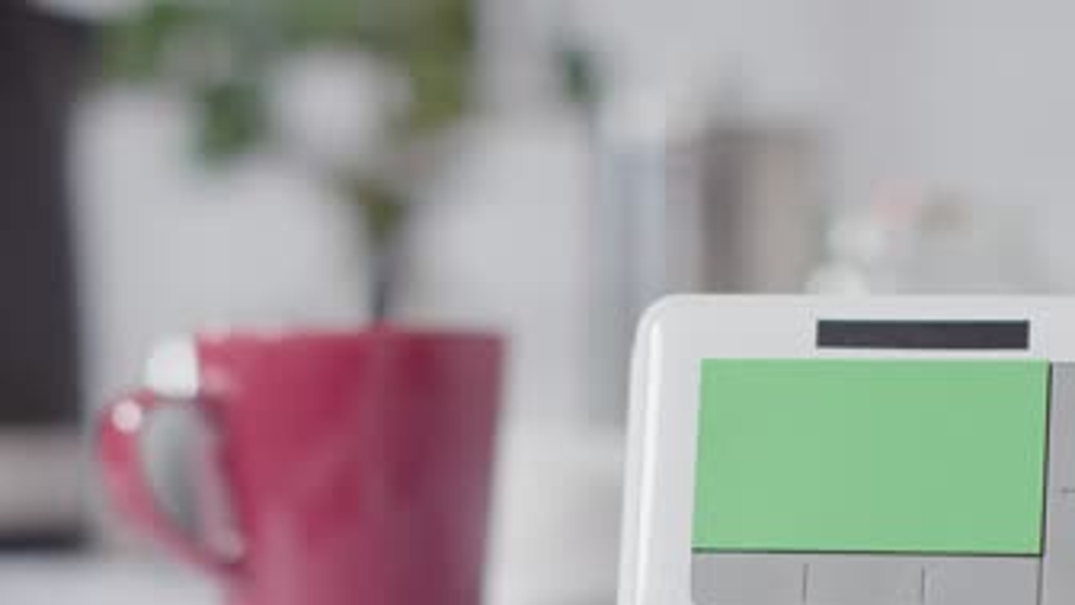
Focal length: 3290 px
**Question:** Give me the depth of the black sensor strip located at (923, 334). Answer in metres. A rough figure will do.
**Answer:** 0.74 m.

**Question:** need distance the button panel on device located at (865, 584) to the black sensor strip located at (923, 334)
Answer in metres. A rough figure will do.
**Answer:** 0.06 m.

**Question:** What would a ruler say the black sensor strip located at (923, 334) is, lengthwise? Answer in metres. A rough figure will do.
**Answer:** 0.05 m.

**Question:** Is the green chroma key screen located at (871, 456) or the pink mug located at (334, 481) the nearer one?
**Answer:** The green chroma key screen.

